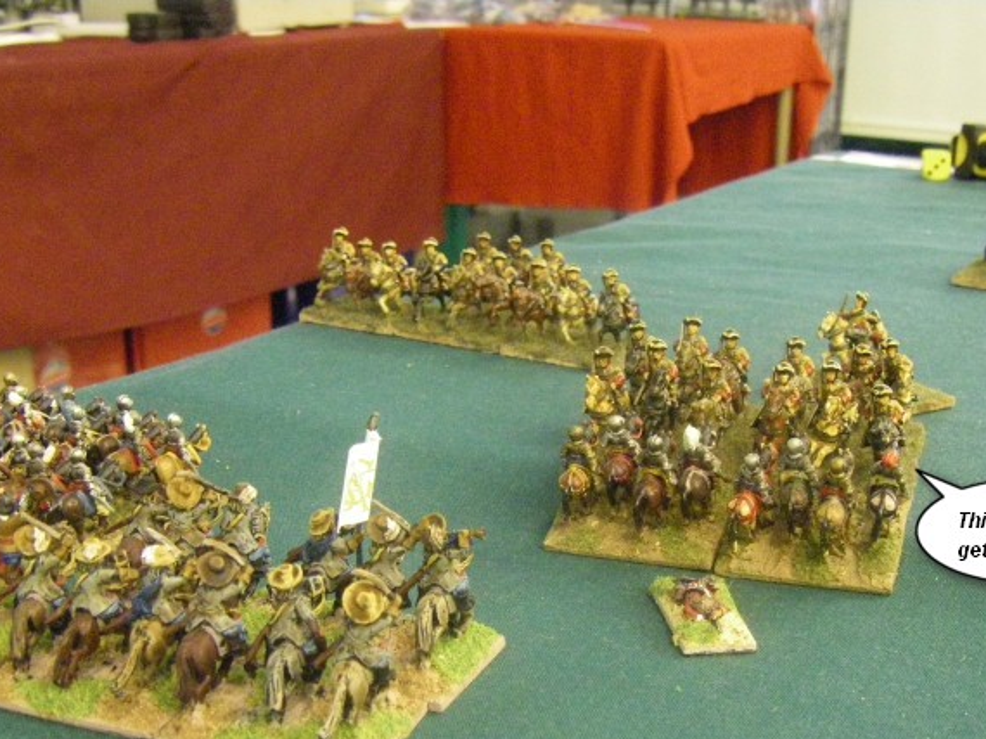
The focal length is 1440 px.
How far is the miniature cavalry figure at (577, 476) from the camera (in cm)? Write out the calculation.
Opposite edges: (572, 427), (583, 515)
Real size: about 2.1 cm
Size in the image = sqrt((583 - 572)^2 + (515 - 427)^2) = 89 px
Distance = focal length * real size / size in the image = 1440 * 2.1 / 89 = 34.0 cm
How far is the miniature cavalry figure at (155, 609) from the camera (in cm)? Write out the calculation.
Opposite edges: (163, 541), (131, 692)
Real size: about 2.9 cm
Size in the image = sqrt((163 - 131)^2 + (692 - 541)^2) = 154 px
Distance = focal length * real size / size in the image = 1440 * 2.9 / 154 = 27.1 cm
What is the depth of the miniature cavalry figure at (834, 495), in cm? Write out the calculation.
Opposite edges: (839, 450), (828, 554)
Real size: about 2.4 cm
Size in the image = sqrt((839 - 828)^2 + (554 - 450)^2) = 105 px
Distance = focal length * real size / size in the image = 1440 * 2.4 / 105 = 32.9 cm
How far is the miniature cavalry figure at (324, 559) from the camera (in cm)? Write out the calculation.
Opposite edges: (361, 525), (312, 600)
Real size: about 1.8 cm
Size in the image = sqrt((361 - 312)^2 + (600 - 525)^2) = 90 px
Distance = focal length * real size / size in the image = 1440 * 1.8 / 90 = 28.8 cm
